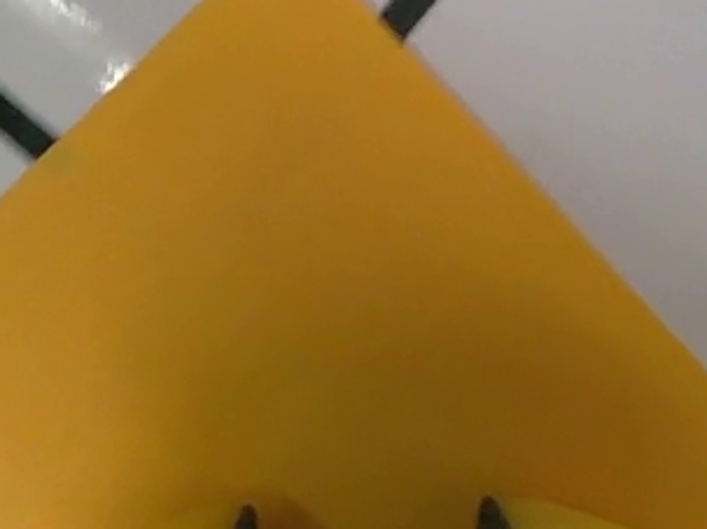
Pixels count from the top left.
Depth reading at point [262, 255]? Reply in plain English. Maybe 9.7 centimetres.
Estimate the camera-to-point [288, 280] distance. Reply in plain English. 9.7 centimetres or so.
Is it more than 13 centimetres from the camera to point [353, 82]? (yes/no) No.
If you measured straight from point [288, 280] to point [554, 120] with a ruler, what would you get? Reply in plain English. 3.2 centimetres
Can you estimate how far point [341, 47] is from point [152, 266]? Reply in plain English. Just about 3.1 centimetres.
